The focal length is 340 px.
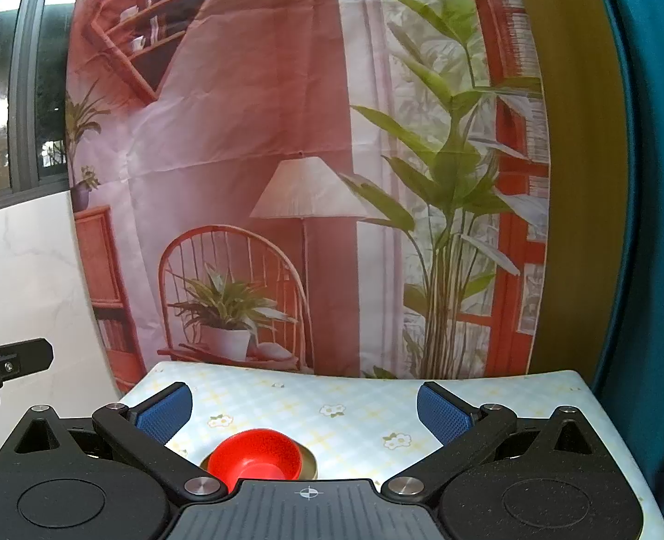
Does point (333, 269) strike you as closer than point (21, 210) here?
Yes

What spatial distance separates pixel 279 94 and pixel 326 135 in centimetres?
13.5

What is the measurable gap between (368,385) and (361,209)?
0.35m

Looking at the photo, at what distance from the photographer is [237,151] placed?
0.69 m

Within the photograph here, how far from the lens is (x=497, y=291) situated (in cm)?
65.0

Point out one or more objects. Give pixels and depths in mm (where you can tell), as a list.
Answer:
- red bowl (254,459): 417 mm
- teal curtain (655,211)
- brownish-gold dish (308,464): 416 mm
- flower-print tablecloth (349,410): 583 mm

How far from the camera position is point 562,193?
57.2 cm

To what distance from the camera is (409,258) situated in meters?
0.68

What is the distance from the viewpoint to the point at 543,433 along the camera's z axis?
0.220 feet

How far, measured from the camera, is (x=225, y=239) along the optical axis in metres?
0.76

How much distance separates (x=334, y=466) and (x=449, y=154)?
57.0 centimetres

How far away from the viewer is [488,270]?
0.65 metres

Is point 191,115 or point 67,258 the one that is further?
point 67,258

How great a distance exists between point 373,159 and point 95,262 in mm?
834

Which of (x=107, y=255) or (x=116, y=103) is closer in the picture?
(x=116, y=103)

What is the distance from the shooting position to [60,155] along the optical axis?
987 mm

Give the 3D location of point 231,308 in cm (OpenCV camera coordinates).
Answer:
(-23.9, 9.0, 80.3)

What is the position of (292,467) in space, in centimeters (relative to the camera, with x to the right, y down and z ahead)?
(-4.7, 25.2, 39.3)
